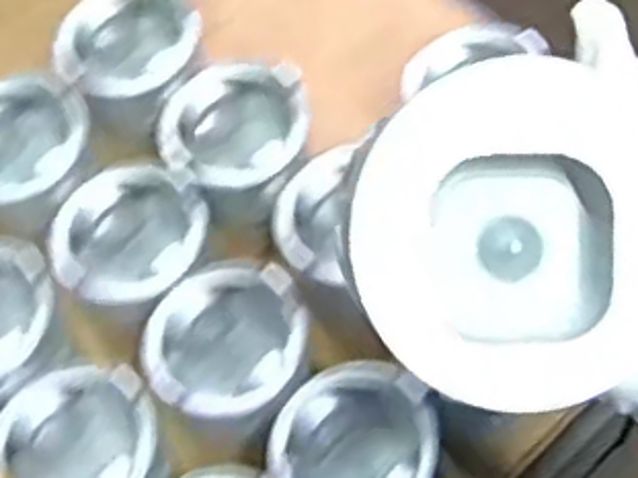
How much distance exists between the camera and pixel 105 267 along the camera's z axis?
0.797 meters

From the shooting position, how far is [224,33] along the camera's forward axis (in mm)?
1060

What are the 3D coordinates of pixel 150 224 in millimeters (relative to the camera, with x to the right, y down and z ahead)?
(-121, -10, 841)

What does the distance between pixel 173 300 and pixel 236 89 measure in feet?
0.586

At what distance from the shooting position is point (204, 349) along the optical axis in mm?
775

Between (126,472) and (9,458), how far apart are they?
0.078m

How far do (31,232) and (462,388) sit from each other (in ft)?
1.807

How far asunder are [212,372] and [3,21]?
0.414m

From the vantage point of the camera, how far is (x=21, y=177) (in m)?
0.861

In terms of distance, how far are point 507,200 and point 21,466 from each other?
19.54 inches

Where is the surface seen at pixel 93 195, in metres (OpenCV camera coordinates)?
(-0.159, -0.030, 0.822)

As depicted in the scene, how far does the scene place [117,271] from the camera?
795 mm

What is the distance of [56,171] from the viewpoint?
2.735 feet

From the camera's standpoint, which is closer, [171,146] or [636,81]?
[636,81]

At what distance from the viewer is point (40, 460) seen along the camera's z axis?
0.759 metres

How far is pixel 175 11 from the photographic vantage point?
2.838 ft

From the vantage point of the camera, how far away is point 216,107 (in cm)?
85.3

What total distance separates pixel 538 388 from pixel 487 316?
0.108 ft

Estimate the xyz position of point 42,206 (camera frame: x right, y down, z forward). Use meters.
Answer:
(-0.197, -0.023, 0.833)
